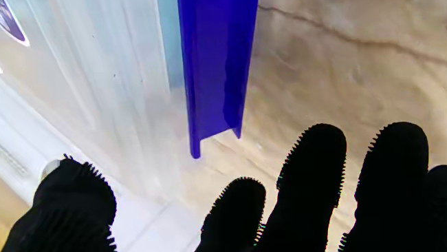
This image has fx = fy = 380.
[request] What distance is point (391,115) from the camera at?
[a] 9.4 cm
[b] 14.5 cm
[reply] b
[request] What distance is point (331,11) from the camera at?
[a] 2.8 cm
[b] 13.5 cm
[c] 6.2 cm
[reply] b
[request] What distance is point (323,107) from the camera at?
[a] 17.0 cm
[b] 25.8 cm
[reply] a
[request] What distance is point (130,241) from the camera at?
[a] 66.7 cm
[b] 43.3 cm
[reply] b
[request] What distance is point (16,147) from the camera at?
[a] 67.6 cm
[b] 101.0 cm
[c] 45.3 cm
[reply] c
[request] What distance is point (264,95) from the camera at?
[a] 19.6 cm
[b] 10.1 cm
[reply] a
